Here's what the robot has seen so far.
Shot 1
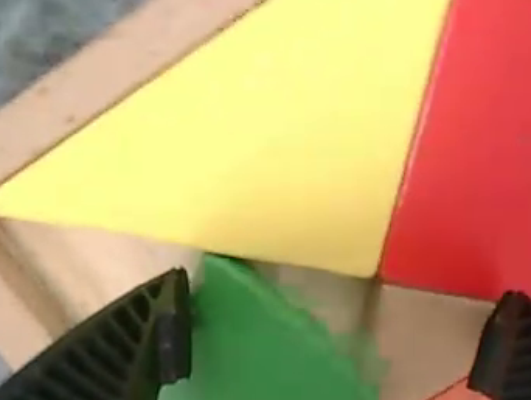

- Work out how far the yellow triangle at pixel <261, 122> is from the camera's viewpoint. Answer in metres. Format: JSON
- {"result_m": 0.123}
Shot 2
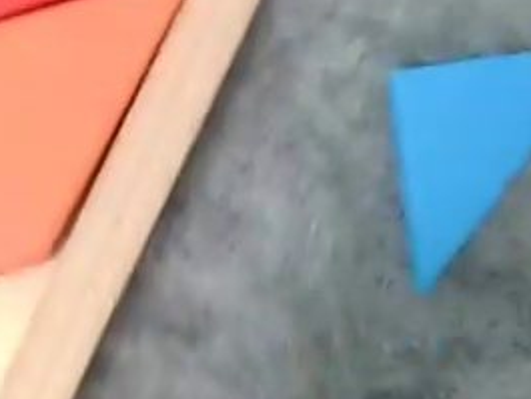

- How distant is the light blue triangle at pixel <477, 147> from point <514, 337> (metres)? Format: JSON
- {"result_m": 0.033}
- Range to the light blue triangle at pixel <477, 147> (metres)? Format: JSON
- {"result_m": 0.145}
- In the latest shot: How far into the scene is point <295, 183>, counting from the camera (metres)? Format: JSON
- {"result_m": 0.149}
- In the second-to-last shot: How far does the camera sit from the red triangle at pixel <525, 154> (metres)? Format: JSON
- {"result_m": 0.126}
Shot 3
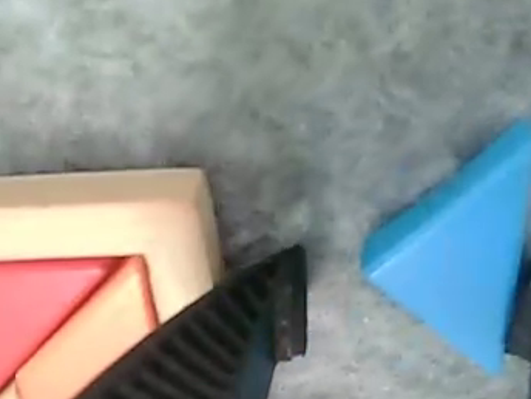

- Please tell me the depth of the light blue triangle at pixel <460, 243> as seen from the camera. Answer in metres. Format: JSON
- {"result_m": 0.110}
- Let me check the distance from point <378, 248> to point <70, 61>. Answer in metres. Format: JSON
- {"result_m": 0.057}
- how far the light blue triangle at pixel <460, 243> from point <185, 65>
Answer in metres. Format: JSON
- {"result_m": 0.051}
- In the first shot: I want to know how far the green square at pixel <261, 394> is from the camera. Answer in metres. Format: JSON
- {"result_m": 0.132}
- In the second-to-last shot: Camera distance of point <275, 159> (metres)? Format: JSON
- {"result_m": 0.149}
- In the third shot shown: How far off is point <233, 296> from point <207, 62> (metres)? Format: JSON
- {"result_m": 0.036}
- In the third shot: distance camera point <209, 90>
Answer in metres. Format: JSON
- {"result_m": 0.107}
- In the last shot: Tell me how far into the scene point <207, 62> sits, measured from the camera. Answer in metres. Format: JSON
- {"result_m": 0.105}
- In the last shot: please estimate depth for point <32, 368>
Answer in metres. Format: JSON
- {"result_m": 0.131}
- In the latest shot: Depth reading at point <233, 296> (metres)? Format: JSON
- {"result_m": 0.111}
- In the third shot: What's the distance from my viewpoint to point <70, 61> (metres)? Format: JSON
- {"result_m": 0.108}
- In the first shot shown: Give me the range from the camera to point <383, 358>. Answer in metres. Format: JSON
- {"result_m": 0.137}
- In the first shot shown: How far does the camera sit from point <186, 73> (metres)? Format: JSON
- {"result_m": 0.119}
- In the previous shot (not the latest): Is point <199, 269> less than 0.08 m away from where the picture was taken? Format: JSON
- {"result": false}
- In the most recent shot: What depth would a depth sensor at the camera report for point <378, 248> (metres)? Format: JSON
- {"result_m": 0.115}
